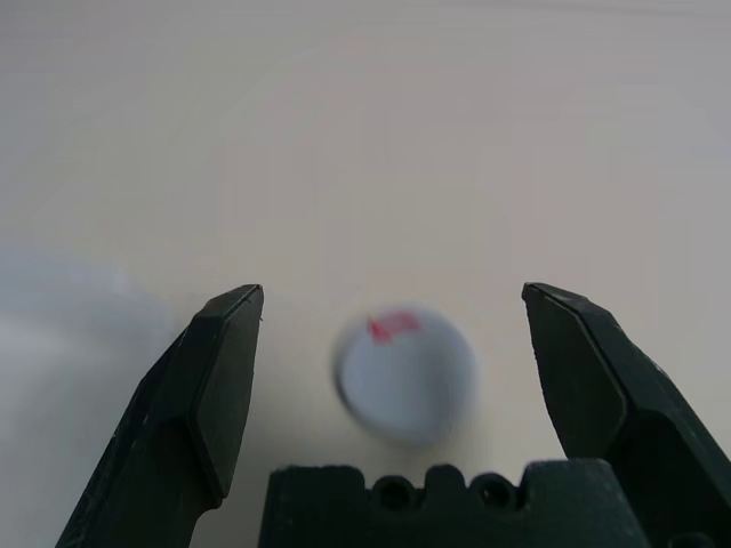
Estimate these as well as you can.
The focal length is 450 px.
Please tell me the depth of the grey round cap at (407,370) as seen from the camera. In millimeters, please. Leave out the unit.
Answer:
166
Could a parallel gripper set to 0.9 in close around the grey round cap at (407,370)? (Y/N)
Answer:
N
